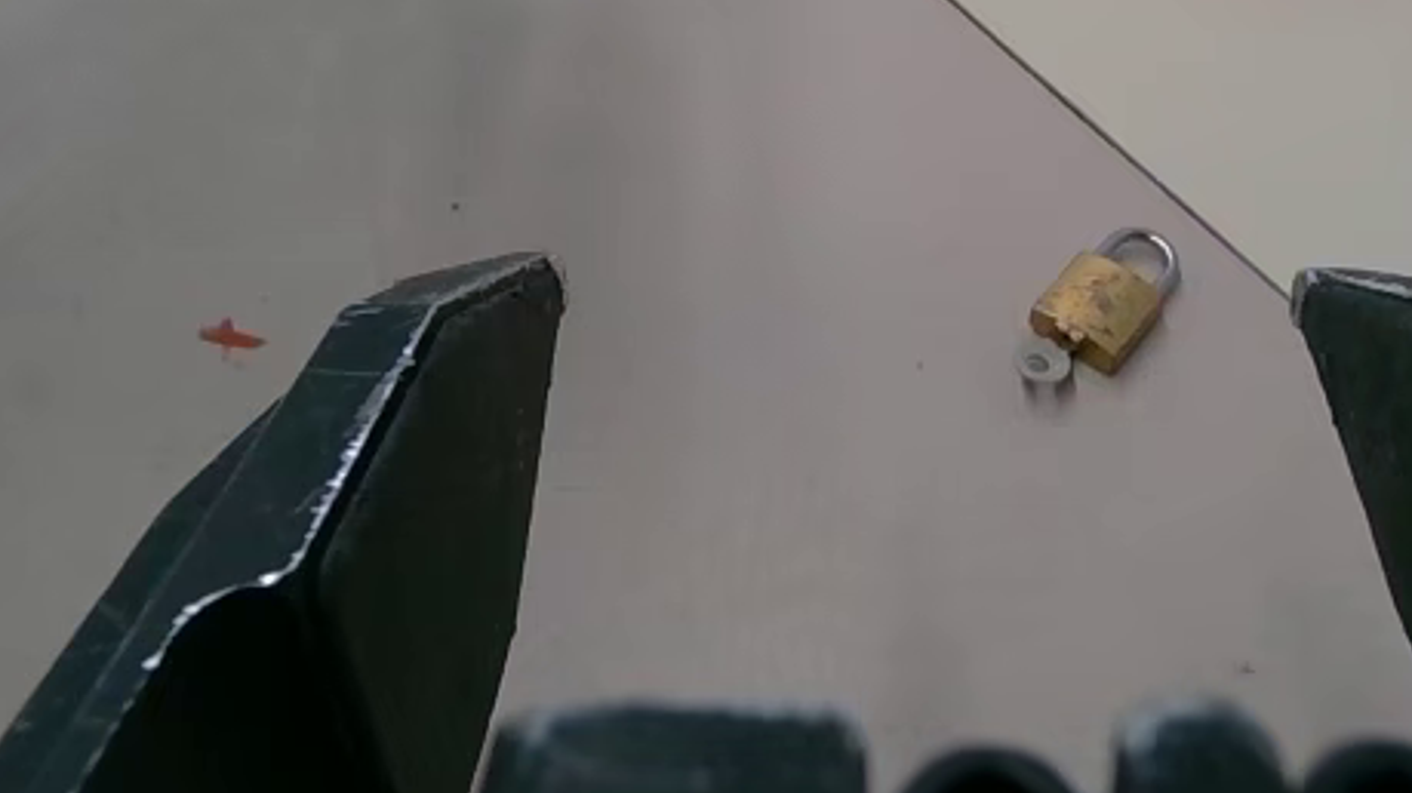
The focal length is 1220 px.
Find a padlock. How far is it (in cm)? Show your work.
Position in the image: (1102, 305)
Edges: (1072, 264), (1151, 323)
Size in the image = sqrt((1151 - 1072)^2 + (323 - 264)^2) = 99 px
Real size ≈ 2.3 cm
Depth = focal length * real size / size in the image = 1220 * 2.3 / 99 = 28.3 cm
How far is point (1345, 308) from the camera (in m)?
0.095
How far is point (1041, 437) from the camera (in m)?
0.263
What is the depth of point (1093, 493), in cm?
25.4
